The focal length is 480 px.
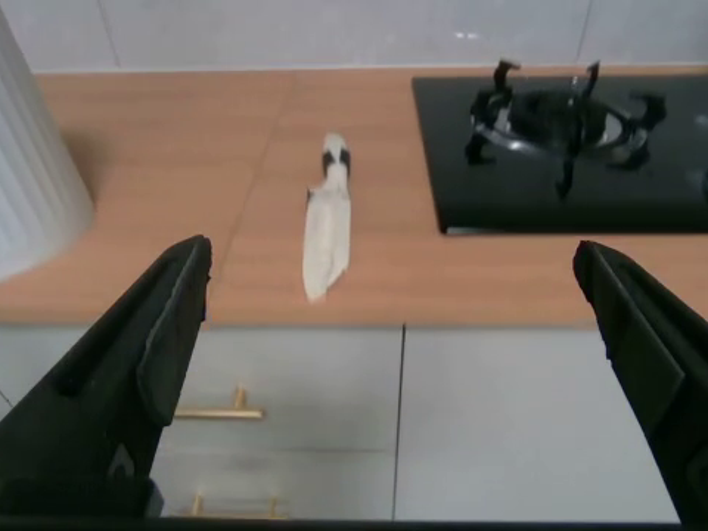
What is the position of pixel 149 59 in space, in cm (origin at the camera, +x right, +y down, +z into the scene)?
(-35.9, -36.1, 83.9)

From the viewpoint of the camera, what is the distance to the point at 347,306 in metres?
0.383

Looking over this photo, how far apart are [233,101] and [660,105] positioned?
56.1 centimetres

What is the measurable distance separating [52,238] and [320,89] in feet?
1.330

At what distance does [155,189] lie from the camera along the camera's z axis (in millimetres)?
488

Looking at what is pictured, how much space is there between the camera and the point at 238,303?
0.379 meters

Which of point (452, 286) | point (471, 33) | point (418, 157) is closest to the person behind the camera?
point (452, 286)

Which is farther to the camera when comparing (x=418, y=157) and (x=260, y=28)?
(x=260, y=28)

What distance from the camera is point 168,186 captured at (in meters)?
0.493

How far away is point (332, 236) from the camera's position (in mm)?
413

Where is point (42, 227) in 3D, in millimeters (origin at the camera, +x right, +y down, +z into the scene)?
(-266, -32, 409)

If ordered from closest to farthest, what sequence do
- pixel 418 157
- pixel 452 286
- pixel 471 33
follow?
pixel 452 286, pixel 418 157, pixel 471 33

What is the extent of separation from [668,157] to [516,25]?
40.2cm

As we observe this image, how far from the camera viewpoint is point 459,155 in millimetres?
528

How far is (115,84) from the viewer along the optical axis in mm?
693

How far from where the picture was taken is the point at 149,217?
452 mm

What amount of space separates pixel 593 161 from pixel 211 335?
1.432ft

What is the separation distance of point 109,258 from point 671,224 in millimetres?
505

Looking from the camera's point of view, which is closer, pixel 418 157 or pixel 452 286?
pixel 452 286

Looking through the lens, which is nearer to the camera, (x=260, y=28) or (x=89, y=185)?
(x=89, y=185)

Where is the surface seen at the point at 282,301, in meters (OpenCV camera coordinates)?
(-0.057, 0.028, 0.379)

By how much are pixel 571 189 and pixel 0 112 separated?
49.8 cm

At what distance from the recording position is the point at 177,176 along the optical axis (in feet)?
1.664
